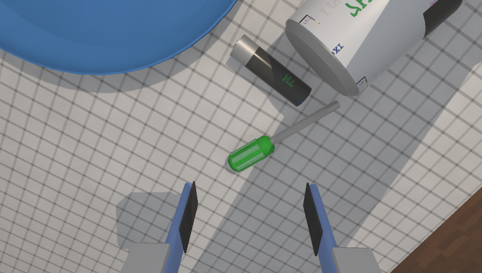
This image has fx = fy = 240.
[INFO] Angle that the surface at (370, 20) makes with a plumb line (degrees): 85
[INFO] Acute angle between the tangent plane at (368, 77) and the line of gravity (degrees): 49
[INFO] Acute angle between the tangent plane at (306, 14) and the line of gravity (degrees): 33
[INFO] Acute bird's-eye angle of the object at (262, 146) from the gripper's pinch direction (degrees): 33
